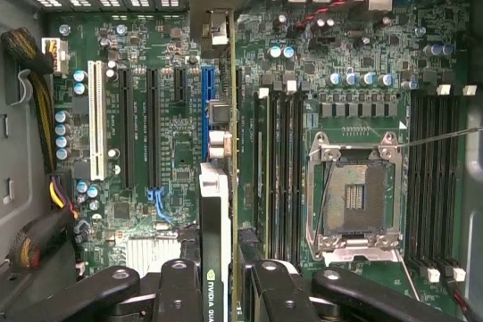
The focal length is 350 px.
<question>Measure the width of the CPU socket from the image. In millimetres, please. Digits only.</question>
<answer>76</answer>
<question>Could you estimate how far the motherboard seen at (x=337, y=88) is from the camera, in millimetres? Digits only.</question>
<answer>269</answer>
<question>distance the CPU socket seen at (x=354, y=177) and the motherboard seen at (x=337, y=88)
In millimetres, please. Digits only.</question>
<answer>71</answer>
